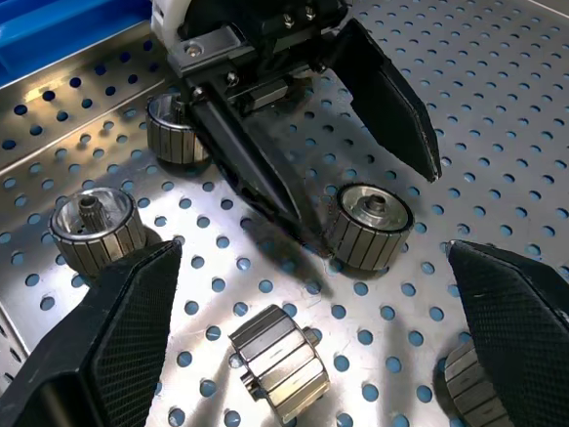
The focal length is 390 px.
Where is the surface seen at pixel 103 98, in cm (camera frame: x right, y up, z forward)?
(-10.3, 6.6, 21.2)

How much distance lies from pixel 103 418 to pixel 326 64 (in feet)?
0.524

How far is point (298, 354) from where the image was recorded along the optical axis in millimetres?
125

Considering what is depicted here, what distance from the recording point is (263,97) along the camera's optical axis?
16.2 centimetres

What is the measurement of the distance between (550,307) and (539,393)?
0.016 metres

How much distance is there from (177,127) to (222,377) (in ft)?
0.369

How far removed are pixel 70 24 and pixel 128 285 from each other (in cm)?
16.4

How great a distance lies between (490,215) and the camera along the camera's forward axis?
19.9 centimetres

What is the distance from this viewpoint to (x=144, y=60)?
216mm

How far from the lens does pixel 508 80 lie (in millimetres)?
256

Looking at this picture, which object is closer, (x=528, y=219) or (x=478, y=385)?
(x=478, y=385)

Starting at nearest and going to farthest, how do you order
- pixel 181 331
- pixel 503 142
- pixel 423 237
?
pixel 181 331, pixel 423 237, pixel 503 142

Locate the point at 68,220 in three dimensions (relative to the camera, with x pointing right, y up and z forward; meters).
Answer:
(-0.090, -0.003, 0.155)

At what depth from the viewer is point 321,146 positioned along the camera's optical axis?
0.216m

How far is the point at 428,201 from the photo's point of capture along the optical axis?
20.1 cm

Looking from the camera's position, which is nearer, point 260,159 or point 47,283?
point 260,159

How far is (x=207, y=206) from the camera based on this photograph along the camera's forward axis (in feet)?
0.628

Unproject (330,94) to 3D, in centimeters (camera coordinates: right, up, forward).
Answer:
(2.8, 7.4, 23.8)

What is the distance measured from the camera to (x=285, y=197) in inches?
5.01

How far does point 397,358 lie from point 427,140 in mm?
92

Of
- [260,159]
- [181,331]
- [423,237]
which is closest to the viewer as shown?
[260,159]

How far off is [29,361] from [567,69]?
0.333 metres

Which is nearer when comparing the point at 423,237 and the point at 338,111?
the point at 423,237
